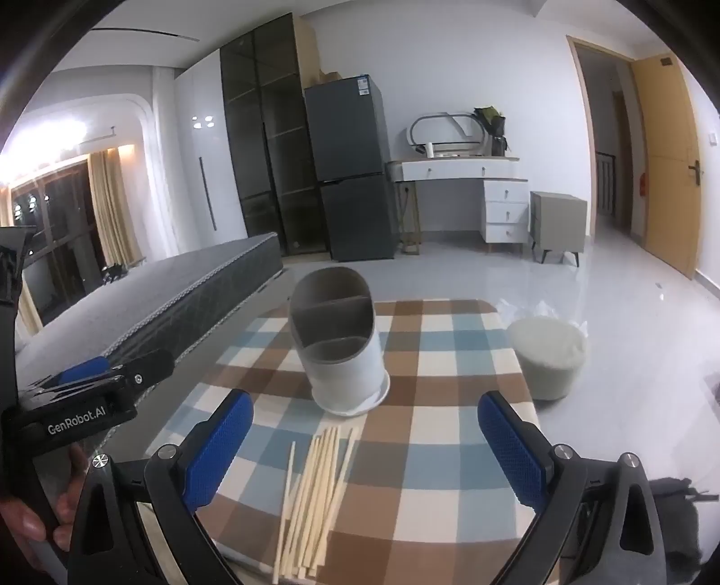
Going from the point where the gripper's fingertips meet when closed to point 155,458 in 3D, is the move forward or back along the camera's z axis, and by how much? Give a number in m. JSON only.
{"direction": "back", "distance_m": 0.070}

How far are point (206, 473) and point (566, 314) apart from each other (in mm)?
1466

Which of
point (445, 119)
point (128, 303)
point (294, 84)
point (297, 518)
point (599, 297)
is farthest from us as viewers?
point (445, 119)

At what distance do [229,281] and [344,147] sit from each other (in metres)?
1.308

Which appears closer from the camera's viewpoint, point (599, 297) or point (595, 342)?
point (595, 342)

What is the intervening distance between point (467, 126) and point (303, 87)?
1.359 meters

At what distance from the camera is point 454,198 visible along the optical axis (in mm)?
2219

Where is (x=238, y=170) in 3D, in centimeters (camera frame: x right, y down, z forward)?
(-113.4, -126.1, 203.5)

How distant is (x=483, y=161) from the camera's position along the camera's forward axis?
62.91 inches

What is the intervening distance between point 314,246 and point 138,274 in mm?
1435

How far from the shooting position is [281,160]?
6.332 feet

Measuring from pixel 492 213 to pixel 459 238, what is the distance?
54.7 cm

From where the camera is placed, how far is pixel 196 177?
2142mm

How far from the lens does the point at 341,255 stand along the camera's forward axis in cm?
214.3

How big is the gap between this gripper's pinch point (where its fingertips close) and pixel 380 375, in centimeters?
24.9

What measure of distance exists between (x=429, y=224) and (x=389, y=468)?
239.7 cm

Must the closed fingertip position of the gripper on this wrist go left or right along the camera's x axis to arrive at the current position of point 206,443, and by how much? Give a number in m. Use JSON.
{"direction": "left", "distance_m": 0.055}

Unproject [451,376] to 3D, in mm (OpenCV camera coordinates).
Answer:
(133, 100, 414)

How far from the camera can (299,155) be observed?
6.173 feet

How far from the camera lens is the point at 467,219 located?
228.6 centimetres

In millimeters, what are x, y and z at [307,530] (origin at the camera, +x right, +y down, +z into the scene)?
(-62, 228, 221)

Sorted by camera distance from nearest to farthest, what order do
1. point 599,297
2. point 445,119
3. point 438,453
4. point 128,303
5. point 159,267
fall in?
point 438,453
point 128,303
point 599,297
point 159,267
point 445,119

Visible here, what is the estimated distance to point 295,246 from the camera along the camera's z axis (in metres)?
2.315

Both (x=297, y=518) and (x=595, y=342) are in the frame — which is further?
(x=595, y=342)

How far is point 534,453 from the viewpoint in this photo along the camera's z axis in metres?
0.066

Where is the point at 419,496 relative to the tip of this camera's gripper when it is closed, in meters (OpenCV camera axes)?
(0.057, 0.163, 0.121)
